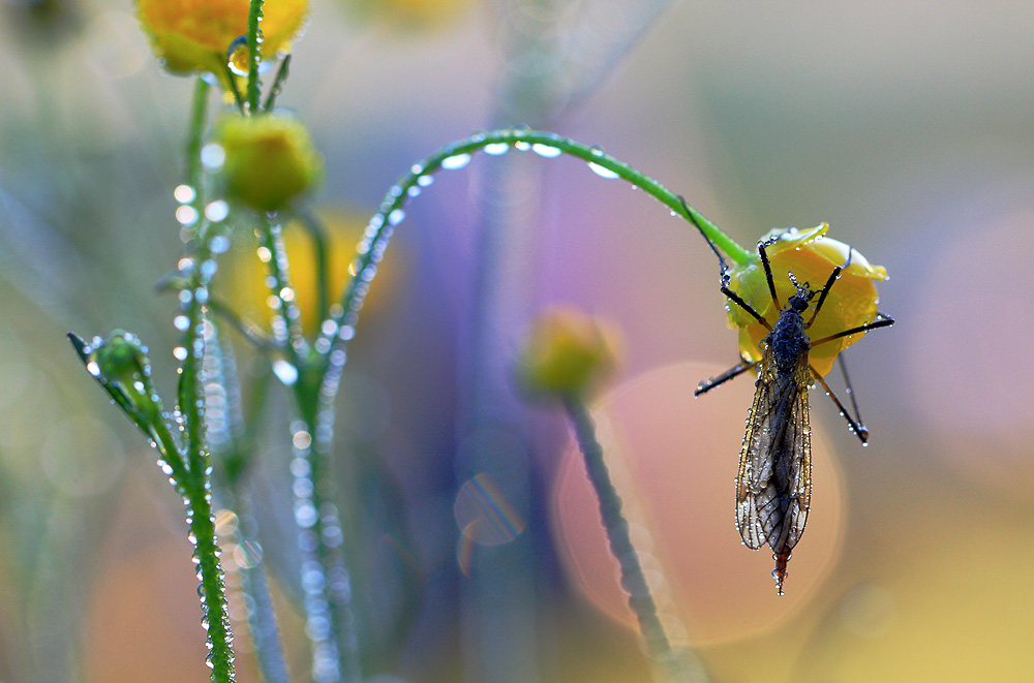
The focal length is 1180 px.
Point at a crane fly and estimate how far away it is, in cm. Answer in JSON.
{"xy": [782, 414], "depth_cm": 8.2}
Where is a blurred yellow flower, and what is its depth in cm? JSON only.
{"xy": [306, 270], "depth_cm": 10.7}
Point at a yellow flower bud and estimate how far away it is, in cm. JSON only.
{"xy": [811, 271], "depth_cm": 6.6}
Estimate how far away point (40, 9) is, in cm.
10.8
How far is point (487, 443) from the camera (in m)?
0.107
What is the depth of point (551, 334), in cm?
10.6
